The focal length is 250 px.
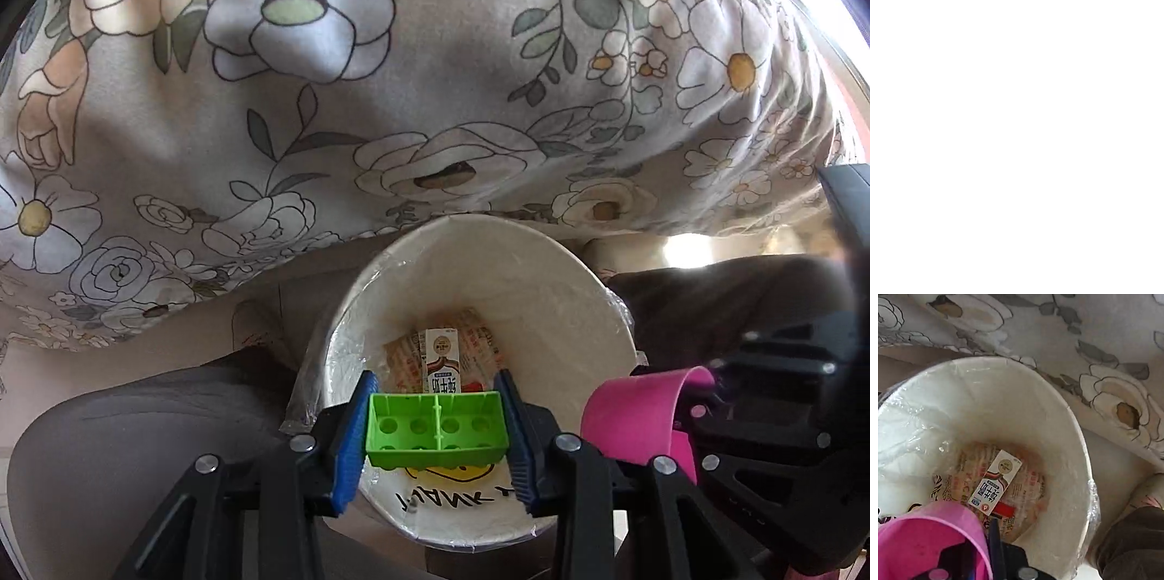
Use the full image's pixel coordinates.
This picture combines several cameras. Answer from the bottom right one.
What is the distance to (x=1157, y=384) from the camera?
130 millimetres

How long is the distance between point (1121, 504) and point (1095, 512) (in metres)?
0.315

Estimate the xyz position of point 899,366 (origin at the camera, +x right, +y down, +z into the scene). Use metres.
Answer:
(-0.297, -0.188, 0.543)

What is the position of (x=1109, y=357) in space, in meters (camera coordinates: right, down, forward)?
(0.055, -0.049, 0.137)

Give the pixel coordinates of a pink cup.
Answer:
(920, 550)

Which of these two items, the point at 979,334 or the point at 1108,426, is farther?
the point at 1108,426

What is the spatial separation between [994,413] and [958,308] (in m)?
0.219

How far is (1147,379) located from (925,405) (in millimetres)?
235

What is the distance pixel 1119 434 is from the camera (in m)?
0.230

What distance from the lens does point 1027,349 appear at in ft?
0.603

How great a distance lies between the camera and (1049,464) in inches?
14.34

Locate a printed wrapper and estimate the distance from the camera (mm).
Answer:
[1035,483], 475 mm

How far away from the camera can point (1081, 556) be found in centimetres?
18.7

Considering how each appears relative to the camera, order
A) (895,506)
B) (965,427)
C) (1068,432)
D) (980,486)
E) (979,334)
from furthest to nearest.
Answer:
(980,486) > (965,427) > (895,506) > (1068,432) > (979,334)

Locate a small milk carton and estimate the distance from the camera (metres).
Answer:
(996,483), 0.440 metres

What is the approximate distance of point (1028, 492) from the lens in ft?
1.549

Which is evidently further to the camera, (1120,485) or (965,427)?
(1120,485)

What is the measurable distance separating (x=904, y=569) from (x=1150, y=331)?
0.173 meters

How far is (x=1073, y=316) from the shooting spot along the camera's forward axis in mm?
107

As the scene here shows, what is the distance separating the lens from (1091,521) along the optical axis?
0.633ft
